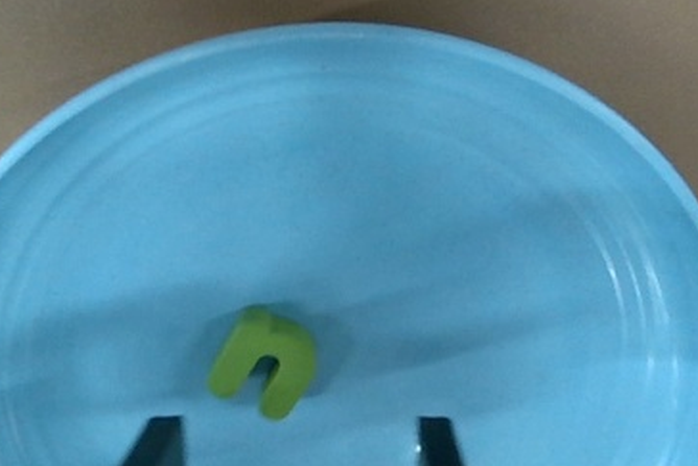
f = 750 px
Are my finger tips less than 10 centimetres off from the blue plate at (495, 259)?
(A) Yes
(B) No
(A) Yes
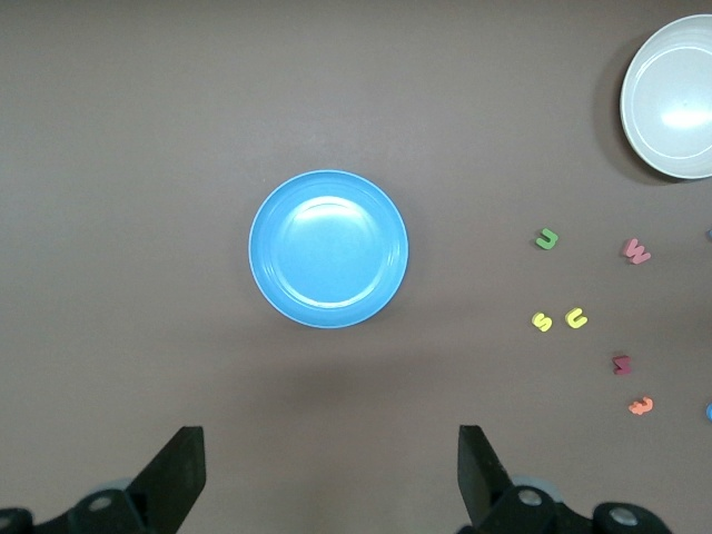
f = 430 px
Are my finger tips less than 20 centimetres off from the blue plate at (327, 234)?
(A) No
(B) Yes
(A) No
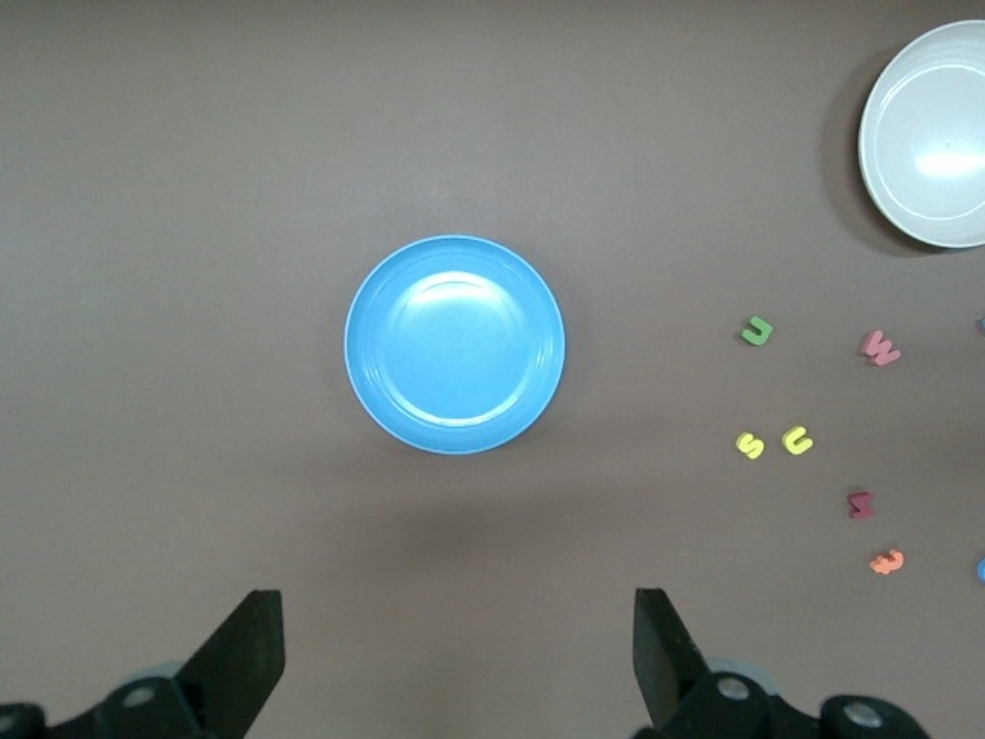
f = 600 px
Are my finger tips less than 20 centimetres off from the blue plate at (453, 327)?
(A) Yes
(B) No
(B) No
